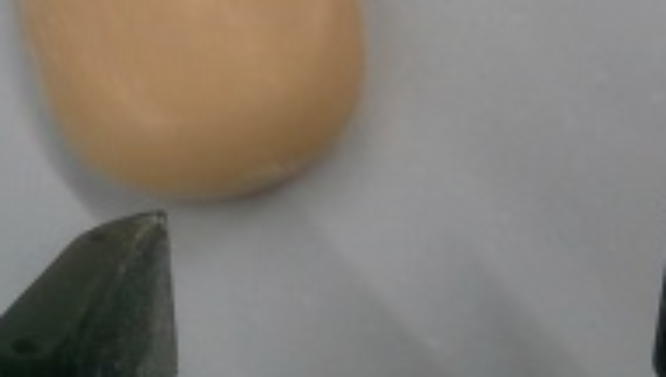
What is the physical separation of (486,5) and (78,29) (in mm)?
78

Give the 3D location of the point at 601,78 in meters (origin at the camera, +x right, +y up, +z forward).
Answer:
(0.052, 0.021, 0.146)

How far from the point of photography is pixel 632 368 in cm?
12.7

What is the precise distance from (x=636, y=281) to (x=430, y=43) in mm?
59

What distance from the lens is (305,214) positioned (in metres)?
0.136

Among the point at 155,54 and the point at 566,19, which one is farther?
the point at 566,19

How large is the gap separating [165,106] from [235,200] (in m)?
0.026

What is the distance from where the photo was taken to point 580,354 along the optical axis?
0.420ft

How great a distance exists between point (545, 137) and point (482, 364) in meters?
0.044

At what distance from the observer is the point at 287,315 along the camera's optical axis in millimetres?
130

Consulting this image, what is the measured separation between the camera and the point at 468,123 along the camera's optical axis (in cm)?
14.3

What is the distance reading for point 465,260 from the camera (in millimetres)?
133

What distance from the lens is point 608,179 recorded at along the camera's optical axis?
0.456ft

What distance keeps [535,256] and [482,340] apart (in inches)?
0.71

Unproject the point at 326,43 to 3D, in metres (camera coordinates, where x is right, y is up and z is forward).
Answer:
(-0.001, 0.023, 0.123)

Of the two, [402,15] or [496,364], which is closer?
[496,364]

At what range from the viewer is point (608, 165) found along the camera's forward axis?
5.51 inches

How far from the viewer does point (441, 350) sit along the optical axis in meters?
0.128

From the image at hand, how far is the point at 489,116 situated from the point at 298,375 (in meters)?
0.060

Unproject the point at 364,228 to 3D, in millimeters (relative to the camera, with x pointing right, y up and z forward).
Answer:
(6, -7, 135)

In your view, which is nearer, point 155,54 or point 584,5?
point 155,54
